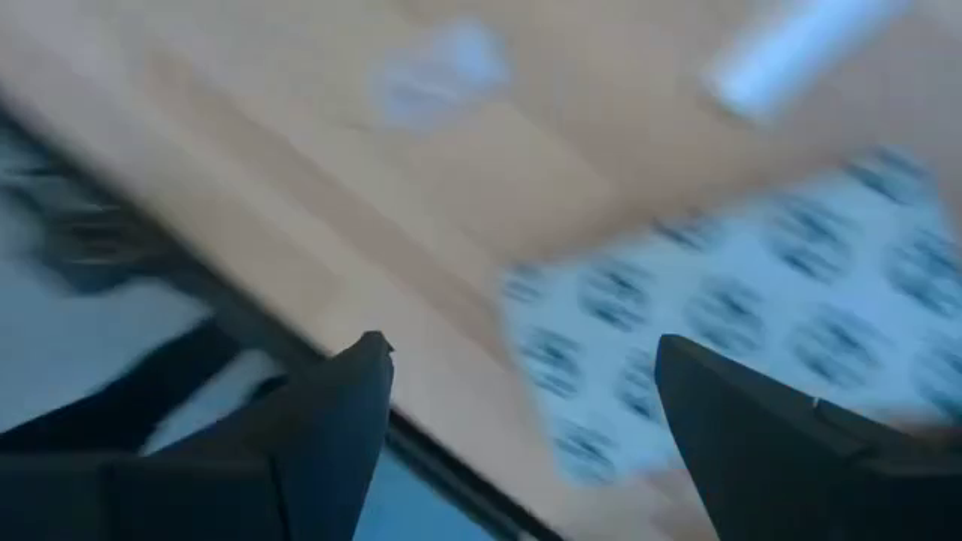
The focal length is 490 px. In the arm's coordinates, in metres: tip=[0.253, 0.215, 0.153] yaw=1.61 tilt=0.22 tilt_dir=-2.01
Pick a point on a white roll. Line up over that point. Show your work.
White roll: at (776, 60)
Where the gripper would land: (559, 229)
Gap right in the picture ≈ 0.096 m
Gap up in the picture ≈ 0.082 m
Picture right, in the arm's axes = (cos(yaw), sin(yaw)) = (cos(1.61), sin(1.61)) = (-0.039, 0.999)
Picture up, in the arm's axes = (-sin(yaw), cos(yaw)) = (-0.999, -0.039)
Move = gap right × picture right + gap up × picture up = 0.096 × (-0.039, 0.999) + 0.082 × (-0.999, -0.039) = (-0.086, 0.093) m
Goal = tip + move = (0.253, 0.215) + (-0.086, 0.093) = (0.167, 0.308) m
Distance to move = √((-0.086)² + 0.093²) = 0.127 m
Lined up before moving (within 0.02 m)? 0.127 ≥ 0.02, so no
